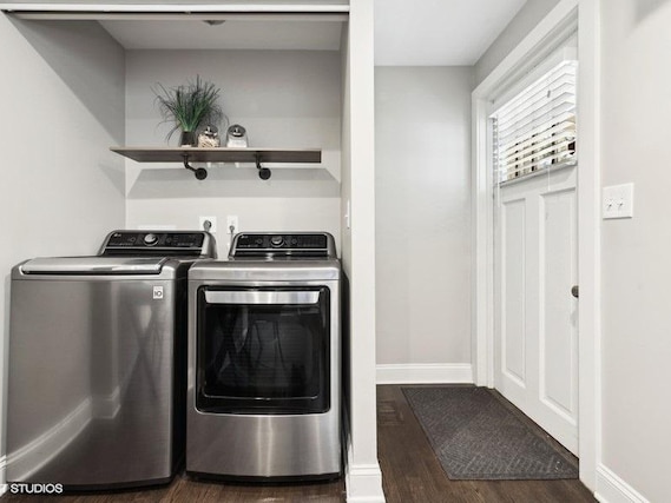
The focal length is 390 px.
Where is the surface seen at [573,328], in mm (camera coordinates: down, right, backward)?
(361, 1122, -1847)

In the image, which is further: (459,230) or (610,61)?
(459,230)

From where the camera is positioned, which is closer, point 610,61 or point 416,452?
point 610,61

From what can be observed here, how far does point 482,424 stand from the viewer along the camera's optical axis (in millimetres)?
2134

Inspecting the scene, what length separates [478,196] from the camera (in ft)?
8.74

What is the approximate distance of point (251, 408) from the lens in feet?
5.34

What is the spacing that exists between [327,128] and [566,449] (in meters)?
2.15

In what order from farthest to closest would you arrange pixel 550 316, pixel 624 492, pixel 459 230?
1. pixel 459 230
2. pixel 550 316
3. pixel 624 492

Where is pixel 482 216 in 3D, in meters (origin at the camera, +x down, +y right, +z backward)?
(-0.24, 1.00, -2.66)

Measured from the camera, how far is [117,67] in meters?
2.37

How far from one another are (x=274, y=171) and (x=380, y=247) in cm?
89

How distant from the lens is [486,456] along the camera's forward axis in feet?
6.01

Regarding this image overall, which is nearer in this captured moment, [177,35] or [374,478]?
[374,478]

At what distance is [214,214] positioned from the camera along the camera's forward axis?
2455 mm

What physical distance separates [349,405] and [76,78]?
2.10 m

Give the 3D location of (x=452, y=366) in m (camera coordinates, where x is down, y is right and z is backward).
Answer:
(0.81, 0.82, -2.76)

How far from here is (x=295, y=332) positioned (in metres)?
1.64

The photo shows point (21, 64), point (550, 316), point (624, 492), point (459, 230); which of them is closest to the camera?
point (624, 492)

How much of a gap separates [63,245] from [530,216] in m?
2.43

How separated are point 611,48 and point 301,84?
5.34ft

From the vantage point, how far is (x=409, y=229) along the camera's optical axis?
2.75m

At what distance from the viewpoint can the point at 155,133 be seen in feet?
8.08

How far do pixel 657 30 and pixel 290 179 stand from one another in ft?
5.91
